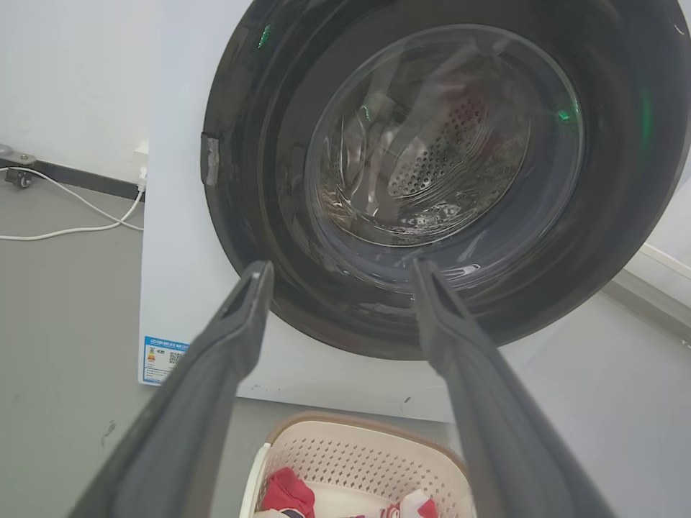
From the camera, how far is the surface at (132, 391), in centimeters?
60.4 cm

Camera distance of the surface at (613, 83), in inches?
12.9 in

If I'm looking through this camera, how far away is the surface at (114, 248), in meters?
0.882 m

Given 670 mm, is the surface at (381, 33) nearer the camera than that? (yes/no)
Yes

